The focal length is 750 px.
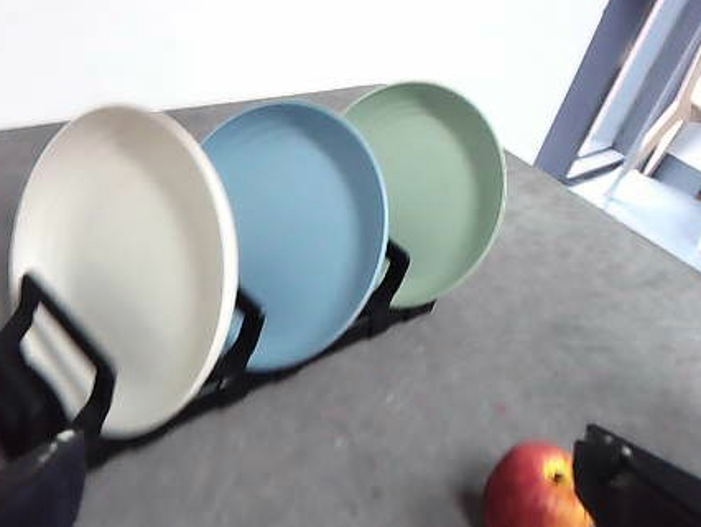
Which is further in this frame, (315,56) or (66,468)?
(315,56)

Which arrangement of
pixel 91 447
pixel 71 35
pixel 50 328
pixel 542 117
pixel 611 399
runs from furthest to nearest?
pixel 542 117 > pixel 71 35 > pixel 611 399 > pixel 50 328 > pixel 91 447

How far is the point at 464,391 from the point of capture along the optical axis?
25.00 inches

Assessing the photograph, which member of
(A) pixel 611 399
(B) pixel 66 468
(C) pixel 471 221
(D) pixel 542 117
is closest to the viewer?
(B) pixel 66 468

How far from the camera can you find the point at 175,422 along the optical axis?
516mm

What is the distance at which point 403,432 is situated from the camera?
57.5cm

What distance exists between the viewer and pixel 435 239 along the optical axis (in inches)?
25.81

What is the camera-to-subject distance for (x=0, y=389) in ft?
1.40

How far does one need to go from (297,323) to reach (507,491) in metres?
0.19

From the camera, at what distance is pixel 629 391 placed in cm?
70.2

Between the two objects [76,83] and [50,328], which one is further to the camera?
[76,83]

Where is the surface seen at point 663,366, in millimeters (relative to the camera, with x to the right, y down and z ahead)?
(312, 103, 752)

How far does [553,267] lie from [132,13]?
53.4 centimetres

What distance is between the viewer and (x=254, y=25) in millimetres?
922

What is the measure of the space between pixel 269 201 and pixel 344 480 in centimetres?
21.9

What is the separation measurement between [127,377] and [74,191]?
0.14 metres

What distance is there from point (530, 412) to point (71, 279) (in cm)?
38.6

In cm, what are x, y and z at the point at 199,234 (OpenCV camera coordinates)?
(-9.2, -1.8, 45.6)

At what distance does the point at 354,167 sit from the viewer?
0.54m

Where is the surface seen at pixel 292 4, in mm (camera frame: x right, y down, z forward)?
(-73, -320, 944)

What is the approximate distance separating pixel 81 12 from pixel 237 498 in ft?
1.71

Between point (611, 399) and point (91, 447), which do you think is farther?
point (611, 399)

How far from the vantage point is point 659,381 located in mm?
730
